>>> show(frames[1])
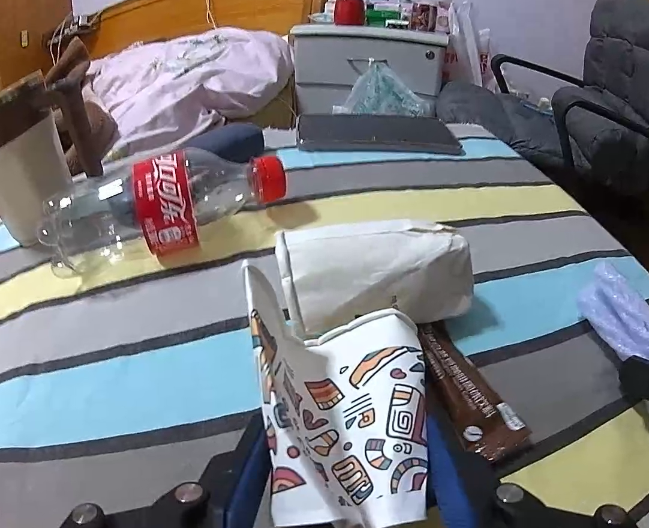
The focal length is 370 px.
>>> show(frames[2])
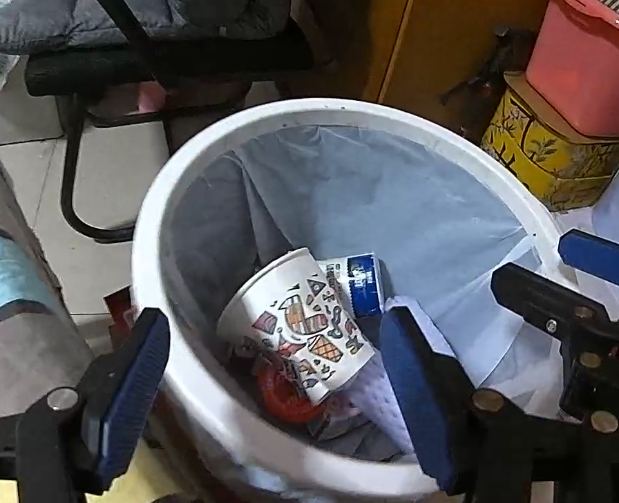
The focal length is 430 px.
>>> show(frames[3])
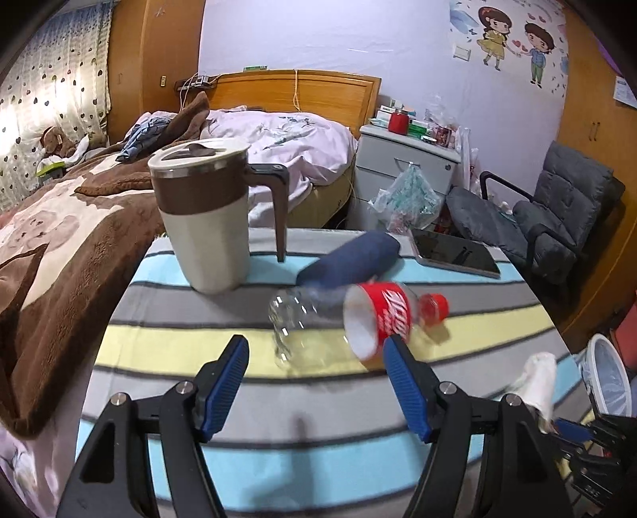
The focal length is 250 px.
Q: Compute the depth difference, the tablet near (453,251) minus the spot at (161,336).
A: The tablet near (453,251) is 13.8cm farther back.
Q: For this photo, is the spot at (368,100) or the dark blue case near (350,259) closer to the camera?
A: Closer: the dark blue case near (350,259)
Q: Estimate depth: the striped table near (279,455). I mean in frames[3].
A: About 12.8cm from the camera.
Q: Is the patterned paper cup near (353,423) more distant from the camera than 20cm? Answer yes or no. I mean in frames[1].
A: no
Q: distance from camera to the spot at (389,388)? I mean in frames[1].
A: I'd say 10.9cm.
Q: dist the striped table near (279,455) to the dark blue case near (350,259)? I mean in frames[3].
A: Approximately 18.7cm.
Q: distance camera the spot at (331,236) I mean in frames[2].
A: The depth is 33.1cm.
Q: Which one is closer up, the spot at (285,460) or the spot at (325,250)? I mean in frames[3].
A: The spot at (285,460) is nearer the lens.
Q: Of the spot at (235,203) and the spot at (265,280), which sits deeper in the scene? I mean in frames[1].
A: The spot at (235,203), it's more distant.
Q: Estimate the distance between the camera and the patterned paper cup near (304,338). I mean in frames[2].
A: 22.7cm.
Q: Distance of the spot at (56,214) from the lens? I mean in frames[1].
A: Depth: 17.6cm.
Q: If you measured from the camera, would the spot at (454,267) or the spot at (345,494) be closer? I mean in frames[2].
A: Pretty sure it's the spot at (345,494).
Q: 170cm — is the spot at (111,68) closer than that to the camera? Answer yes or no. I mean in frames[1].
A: yes
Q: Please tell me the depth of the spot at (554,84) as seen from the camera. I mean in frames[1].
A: It's 95.3cm away.
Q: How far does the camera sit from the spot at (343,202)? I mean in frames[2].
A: About 31.5cm from the camera.
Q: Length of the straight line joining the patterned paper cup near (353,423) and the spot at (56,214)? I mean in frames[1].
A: Best guess: 20.0cm.
